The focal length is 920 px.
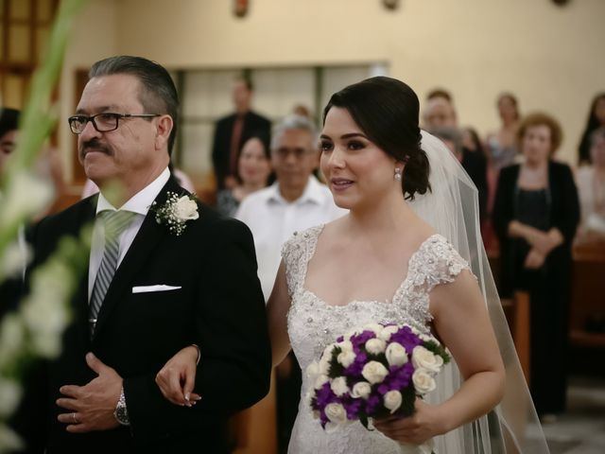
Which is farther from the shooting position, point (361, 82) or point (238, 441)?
point (238, 441)

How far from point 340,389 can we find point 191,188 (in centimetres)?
398

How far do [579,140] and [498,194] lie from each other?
262 inches

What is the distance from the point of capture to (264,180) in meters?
6.54

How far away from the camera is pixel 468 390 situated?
231cm

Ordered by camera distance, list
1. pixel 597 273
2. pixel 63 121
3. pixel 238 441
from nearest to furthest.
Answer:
pixel 238 441 < pixel 597 273 < pixel 63 121

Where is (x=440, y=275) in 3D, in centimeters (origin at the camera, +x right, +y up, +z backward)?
(36, -13, -240)

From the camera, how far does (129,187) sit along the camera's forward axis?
7.76 ft

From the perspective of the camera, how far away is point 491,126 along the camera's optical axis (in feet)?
43.6

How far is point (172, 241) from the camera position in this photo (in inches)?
91.5

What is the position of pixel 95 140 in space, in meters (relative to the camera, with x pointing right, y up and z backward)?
(-0.50, 0.21, -2.25)

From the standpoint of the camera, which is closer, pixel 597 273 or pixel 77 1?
pixel 77 1

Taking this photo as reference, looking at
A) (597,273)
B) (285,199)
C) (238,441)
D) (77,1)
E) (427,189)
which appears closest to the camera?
(77,1)

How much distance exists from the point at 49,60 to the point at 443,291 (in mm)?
1797

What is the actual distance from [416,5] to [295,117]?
9038 mm

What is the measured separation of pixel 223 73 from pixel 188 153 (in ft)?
5.02

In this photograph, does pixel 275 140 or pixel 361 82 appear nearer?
pixel 361 82

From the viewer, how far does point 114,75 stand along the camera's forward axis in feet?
7.62

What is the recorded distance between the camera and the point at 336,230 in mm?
2703

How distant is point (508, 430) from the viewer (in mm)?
2830

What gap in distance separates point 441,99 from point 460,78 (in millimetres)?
7226

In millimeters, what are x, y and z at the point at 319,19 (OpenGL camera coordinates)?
(277, 3288, -14641)

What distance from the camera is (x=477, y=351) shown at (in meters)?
2.34
